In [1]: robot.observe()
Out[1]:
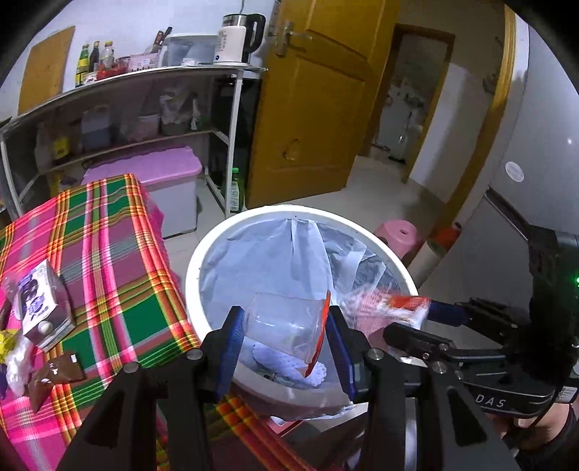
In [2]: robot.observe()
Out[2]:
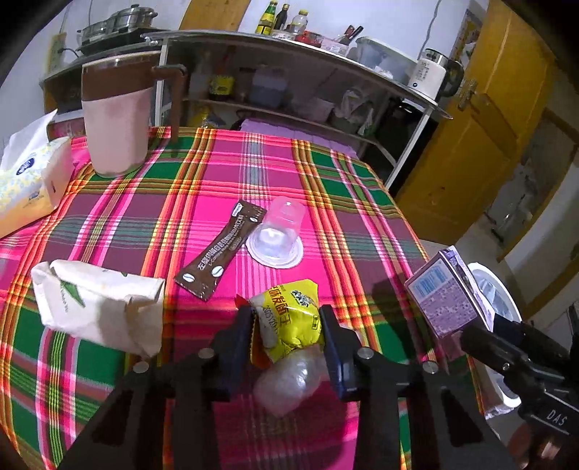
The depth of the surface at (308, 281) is 5 inches.
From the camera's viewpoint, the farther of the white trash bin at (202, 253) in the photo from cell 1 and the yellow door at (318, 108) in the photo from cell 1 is the yellow door.
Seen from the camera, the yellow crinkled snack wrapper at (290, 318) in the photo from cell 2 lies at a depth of 4 inches.
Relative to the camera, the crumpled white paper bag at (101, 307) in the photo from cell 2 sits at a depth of 3 inches.
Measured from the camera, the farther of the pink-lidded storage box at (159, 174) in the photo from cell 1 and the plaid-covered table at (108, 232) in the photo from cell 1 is the pink-lidded storage box.
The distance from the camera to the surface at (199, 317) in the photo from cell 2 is 5 inches.
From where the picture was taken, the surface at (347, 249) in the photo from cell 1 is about 12 inches away.
